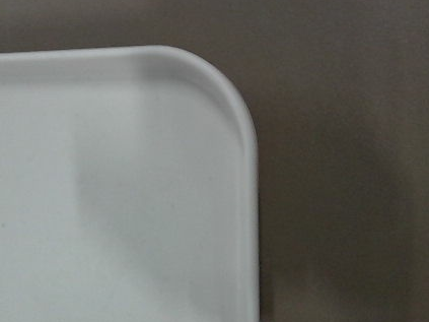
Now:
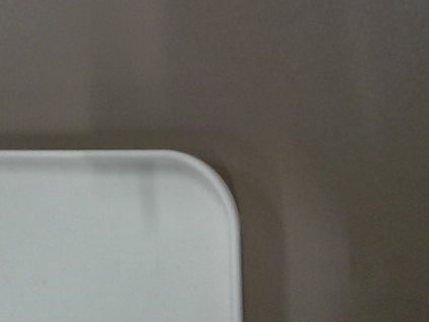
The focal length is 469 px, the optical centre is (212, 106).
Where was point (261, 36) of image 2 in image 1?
out of view
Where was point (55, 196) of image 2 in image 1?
[49, 136]
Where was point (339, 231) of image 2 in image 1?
[400, 174]
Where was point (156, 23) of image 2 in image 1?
out of view
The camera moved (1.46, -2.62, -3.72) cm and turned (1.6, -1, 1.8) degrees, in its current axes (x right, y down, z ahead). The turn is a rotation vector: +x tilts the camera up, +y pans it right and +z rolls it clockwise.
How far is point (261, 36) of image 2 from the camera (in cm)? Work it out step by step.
Match in image 1: out of view, so can't triangulate
Depth ≈ 20.7 cm
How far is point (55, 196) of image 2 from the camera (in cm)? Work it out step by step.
Match in image 1: (49, 136)
Lens distortion: small
Without the rotation = (49, 136) rotated by (-1.6, 1, -1.8) degrees = (59, 154)
Parallax in y = 154 - 196 = -42 px
Pixels from centre = 154 - 106 = 48 px
Depth = (focal length · move down - pixels from centre · move ahead) / parallax = (469 · (-2.62) - 48 · (-3.72)) / (-42) = (-1228.78 - (-178.56)) / (-42) = -1050.22 / (-42) = 25.0 cm
